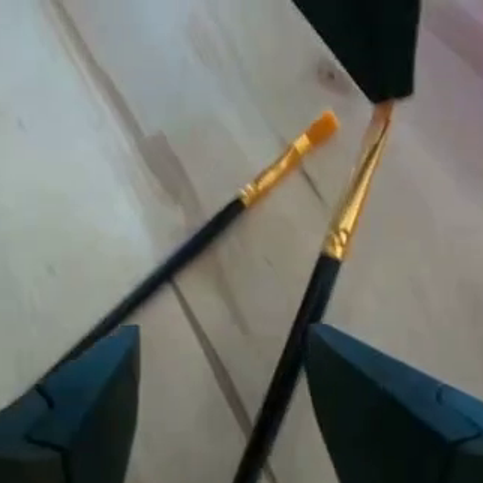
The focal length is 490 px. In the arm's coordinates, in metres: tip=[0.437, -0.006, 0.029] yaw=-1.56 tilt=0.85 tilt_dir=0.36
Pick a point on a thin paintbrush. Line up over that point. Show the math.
Thin paintbrush: at (318, 134)
Spot straight below the gripper: (268, 377)
Gap right in the image ~ 0.023 m
Gap up in the image ~ 0.079 m
Image right, in the arm's axes = (cos(yaw), sin(yaw)) = (cos(-1.56), sin(-1.56)) = (0.011, -1.000)
Image up, in the arm's axes = (-sin(yaw), cos(yaw)) = (1.000, 0.011)
Move = gap right * image right + gap up * image up = 0.023 * (0.011, -1.000) + 0.079 * (1.000, 0.011) = (0.079, -0.022) m
New position = tip + move = (0.437, -0.006) + (0.079, -0.022) = (0.516, -0.028) m
Length of the move = sqrt(0.079**2 + (-0.022)**2) = 0.082 m
Lined up before moving (within 0.02 m)? 0.082 >= 0.02, so no
